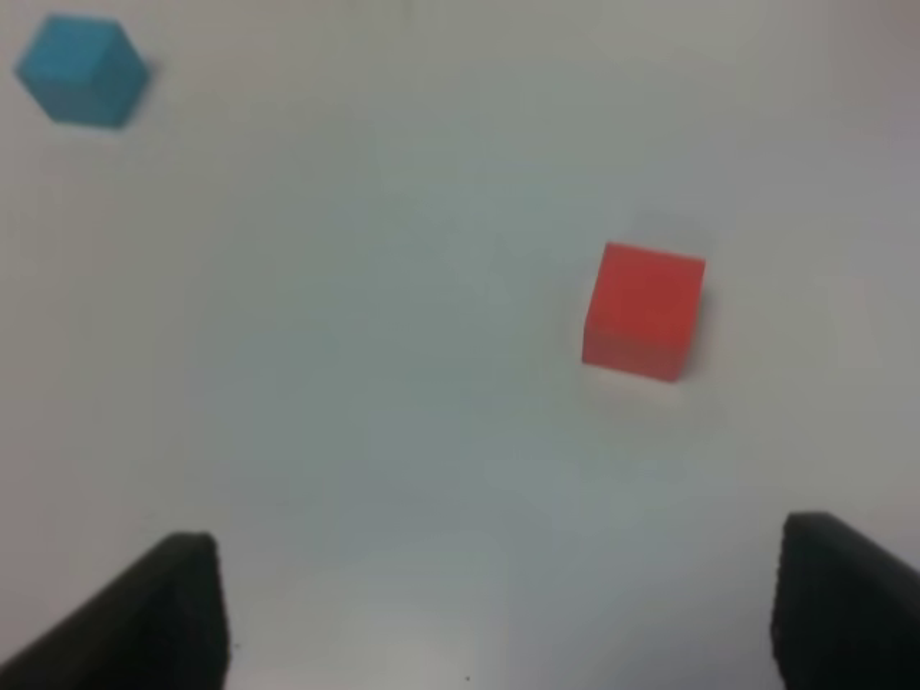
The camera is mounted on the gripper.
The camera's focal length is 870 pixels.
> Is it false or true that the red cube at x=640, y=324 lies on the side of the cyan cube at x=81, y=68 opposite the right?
False.
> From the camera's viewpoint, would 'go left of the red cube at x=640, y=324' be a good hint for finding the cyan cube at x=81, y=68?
Yes.
